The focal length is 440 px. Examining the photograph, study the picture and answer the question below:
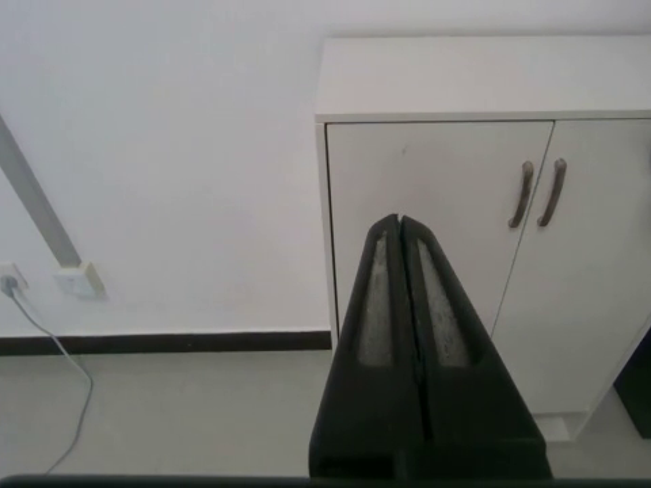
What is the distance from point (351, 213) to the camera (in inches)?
19.76

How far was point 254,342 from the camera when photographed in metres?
1.095

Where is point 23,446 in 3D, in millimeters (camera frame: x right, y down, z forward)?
(-638, 432, 991)

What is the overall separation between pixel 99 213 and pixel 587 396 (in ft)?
3.168

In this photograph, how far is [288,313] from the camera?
3.413ft

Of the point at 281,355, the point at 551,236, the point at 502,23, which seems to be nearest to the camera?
the point at 551,236

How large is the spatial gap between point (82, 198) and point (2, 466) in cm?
59.2

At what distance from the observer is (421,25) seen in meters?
0.633

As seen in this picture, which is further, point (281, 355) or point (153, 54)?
point (281, 355)

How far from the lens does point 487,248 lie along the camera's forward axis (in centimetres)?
54.4

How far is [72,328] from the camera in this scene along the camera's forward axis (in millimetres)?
1090

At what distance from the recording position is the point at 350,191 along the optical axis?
0.483 m

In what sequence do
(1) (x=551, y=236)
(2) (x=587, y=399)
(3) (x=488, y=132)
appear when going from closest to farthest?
(3) (x=488, y=132) → (1) (x=551, y=236) → (2) (x=587, y=399)

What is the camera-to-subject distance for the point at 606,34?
628 millimetres

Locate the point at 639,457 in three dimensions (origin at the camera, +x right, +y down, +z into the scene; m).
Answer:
(0.657, 0.448, 0.869)

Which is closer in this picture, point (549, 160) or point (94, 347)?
point (549, 160)

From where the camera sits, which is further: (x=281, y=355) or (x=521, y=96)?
(x=281, y=355)

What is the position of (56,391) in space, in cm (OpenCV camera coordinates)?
(-62.3, 34.3, 108.0)

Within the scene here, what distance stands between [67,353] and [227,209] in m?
0.605

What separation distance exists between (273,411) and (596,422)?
71.4cm

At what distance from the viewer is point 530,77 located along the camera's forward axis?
0.496 m

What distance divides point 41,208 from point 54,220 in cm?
3.4

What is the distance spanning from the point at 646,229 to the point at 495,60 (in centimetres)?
28.4
